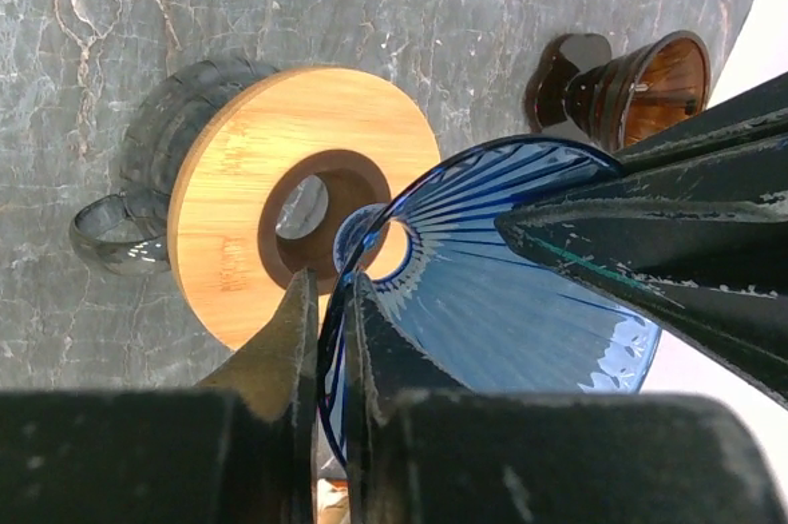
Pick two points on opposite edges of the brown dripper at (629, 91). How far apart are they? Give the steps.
Real size ≈ 12.6 cm
Endpoints: (526, 95), (707, 89)
Size in pixels = sqrt((707 - 526)^2 + (95 - 89)^2) = 181 px
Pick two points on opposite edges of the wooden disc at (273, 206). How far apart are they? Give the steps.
Real size ≈ 10.8 cm
Endpoints: (194, 309), (374, 76)
Size in pixels = sqrt((374 - 194)^2 + (309 - 76)^2) = 294 px
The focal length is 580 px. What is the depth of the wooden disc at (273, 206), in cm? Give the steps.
Distance = focal length * real size / size in pixels = 580 * 10.8 / 294 = 21.3 cm
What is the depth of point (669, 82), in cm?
41.8
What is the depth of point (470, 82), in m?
0.392
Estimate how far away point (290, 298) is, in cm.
12.2
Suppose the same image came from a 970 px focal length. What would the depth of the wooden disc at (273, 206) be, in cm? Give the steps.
Distance = focal length * real size / size in pixels = 970 * 10.8 / 294 = 35.6 cm
